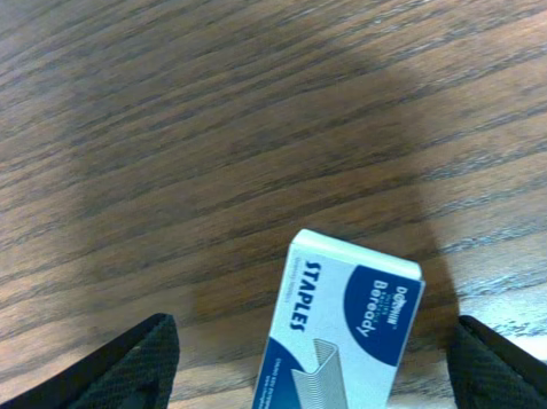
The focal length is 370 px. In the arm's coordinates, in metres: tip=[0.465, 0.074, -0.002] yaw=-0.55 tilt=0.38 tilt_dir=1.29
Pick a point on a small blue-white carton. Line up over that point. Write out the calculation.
Small blue-white carton: pixel (351, 288)
Going straight down, the gripper lands at: (306, 334)
Gap right in the picture ≈ 0.011 m
Gap up in the picture ≈ 0.016 m
Picture right, in the arm's axes = (cos(yaw), sin(yaw)) = (cos(-0.55), sin(-0.55)) = (0.853, -0.523)
Picture up, in the arm's axes = (-sin(yaw), cos(yaw)) = (0.523, 0.853)
Move = gap right × picture right + gap up × picture up = 0.011 × (0.853, -0.523) + 0.016 × (0.523, 0.853) = (0.018, 0.008) m
Target = tip + move = (0.465, 0.074) + (0.018, 0.008) = (0.483, 0.082) m
Distance to move = √(0.018² + 0.008²) = 0.01970 m
Lined up to begin with (within 0.02 m)? 0.01970 < 0.02, so yes
